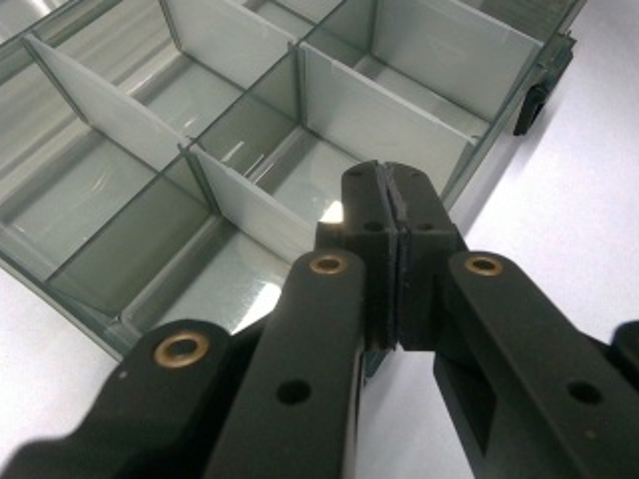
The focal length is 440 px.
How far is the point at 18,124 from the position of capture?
173 millimetres

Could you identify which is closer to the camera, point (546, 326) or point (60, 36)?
point (546, 326)

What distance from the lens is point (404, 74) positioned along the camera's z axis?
0.599 feet

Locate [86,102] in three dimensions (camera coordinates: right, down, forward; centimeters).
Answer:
(-7.7, -4.6, 15.0)

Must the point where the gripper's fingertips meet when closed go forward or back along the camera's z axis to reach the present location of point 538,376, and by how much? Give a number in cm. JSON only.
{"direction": "back", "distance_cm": 5.5}

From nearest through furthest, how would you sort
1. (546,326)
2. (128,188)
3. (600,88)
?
1. (546,326)
2. (128,188)
3. (600,88)

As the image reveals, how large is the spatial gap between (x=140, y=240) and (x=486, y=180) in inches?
4.84

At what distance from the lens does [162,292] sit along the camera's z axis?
14.4cm

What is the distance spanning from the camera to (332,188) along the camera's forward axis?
0.527ft

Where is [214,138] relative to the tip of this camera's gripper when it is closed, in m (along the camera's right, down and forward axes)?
(-0.044, -0.025, 0.021)

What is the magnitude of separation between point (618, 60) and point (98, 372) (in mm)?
246

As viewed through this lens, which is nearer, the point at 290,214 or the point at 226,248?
the point at 290,214

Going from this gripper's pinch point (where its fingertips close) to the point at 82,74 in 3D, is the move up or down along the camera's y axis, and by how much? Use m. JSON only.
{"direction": "up", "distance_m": 0.043}

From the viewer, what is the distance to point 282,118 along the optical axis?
0.509 feet

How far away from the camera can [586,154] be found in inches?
6.64

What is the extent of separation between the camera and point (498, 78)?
0.15m

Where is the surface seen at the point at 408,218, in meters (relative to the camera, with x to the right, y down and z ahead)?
(0.018, -0.004, 0.088)

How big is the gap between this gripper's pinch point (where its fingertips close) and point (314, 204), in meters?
0.05

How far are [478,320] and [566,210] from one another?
12.0 cm

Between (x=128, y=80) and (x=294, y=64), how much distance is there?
0.08 m

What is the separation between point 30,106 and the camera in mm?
176

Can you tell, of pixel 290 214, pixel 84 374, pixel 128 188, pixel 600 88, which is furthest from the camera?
pixel 600 88

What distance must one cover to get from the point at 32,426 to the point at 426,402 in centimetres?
11.5

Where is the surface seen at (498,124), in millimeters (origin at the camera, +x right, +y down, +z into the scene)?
(53, -34, 125)

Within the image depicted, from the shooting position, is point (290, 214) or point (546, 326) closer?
point (546, 326)

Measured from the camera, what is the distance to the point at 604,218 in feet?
0.52

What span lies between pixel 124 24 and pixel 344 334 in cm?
18.7
